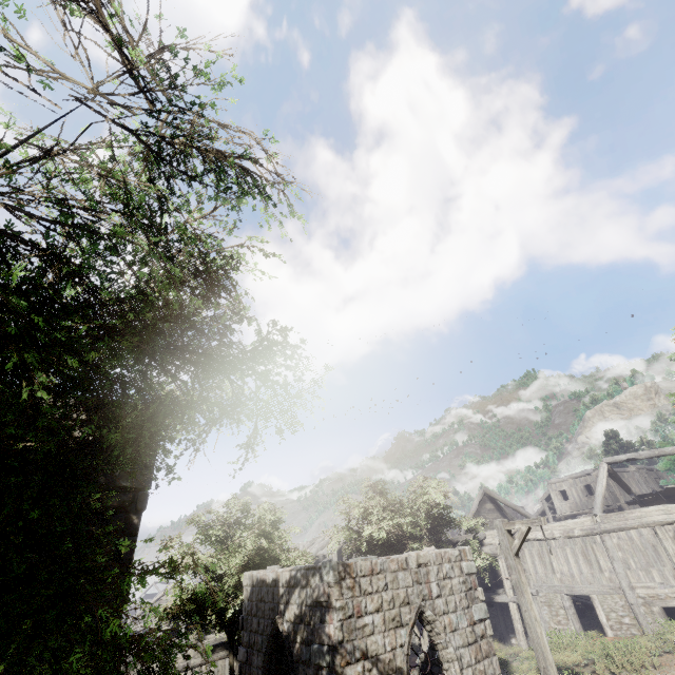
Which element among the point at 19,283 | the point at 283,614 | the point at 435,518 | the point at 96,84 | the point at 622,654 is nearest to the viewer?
the point at 96,84

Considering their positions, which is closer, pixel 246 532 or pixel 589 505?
pixel 246 532

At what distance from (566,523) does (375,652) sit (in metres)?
15.8

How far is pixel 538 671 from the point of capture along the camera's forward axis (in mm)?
12383

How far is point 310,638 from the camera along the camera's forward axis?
892 centimetres

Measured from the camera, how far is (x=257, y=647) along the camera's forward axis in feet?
35.7

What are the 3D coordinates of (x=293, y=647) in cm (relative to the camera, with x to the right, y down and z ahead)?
(-122, 863, 941)

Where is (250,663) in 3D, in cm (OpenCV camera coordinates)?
(-284, 1064, 1100)

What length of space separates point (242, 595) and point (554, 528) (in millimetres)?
17155

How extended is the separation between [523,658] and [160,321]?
19821mm

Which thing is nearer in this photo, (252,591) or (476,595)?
(476,595)

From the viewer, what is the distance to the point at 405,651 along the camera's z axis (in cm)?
893

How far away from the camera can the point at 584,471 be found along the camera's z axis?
3134cm

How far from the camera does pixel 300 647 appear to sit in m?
9.19

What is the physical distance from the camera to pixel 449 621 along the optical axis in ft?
33.4

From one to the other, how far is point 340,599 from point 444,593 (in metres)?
3.99

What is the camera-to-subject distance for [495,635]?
20.1 m

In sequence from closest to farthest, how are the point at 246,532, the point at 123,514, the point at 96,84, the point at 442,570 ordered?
the point at 96,84, the point at 123,514, the point at 442,570, the point at 246,532

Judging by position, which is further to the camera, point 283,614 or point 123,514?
point 283,614

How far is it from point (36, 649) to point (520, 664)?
58.4 ft

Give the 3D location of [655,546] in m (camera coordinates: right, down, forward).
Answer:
(14.81, 9.75, 15.72)

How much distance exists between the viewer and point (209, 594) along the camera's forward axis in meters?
15.0

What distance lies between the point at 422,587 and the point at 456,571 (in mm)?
1746
